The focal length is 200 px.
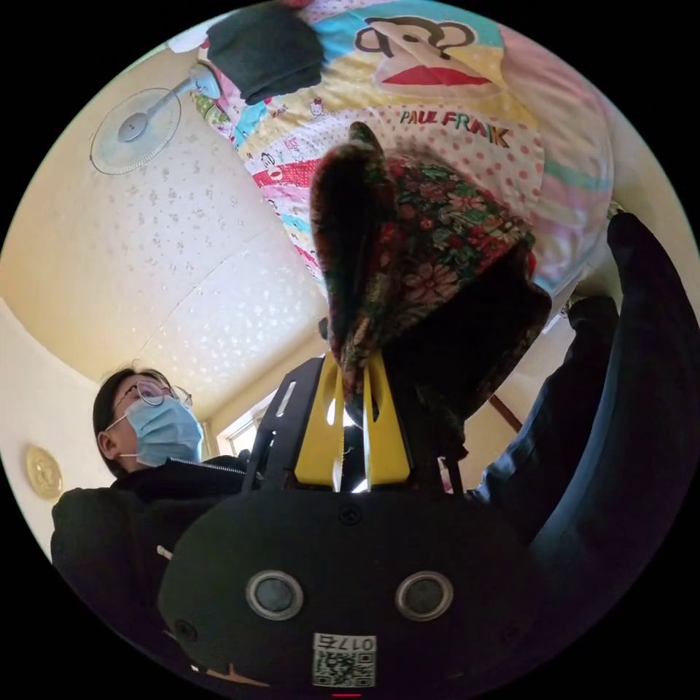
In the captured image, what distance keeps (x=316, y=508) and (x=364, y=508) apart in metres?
0.013

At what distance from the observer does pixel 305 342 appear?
2.351 meters

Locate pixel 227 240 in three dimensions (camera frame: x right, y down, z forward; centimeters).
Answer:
(-89.6, -83.6, 116.5)

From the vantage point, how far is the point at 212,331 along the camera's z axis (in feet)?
5.222

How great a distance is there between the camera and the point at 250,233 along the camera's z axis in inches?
48.39

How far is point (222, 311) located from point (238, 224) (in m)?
0.749

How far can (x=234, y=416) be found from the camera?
7.291ft

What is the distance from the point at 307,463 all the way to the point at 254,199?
1.641m

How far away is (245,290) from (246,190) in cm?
80.1

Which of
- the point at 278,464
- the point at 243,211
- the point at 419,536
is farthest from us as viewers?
the point at 243,211

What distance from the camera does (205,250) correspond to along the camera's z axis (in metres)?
1.118

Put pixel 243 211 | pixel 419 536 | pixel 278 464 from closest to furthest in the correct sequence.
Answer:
pixel 419 536 < pixel 278 464 < pixel 243 211

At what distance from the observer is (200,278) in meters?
1.232

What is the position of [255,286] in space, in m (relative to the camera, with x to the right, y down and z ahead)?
(-0.818, -0.599, 1.563)

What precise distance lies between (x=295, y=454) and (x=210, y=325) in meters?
1.950

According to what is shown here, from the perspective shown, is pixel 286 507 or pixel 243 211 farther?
pixel 243 211

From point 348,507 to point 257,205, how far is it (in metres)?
1.665

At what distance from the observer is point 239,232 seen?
117.6 centimetres

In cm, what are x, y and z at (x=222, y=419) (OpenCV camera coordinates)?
(-166.6, 80.6, 225.9)

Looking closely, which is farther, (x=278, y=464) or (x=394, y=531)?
(x=278, y=464)

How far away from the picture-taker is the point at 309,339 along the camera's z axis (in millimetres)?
2347

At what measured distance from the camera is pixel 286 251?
150.5 cm

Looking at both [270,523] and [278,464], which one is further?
[278,464]
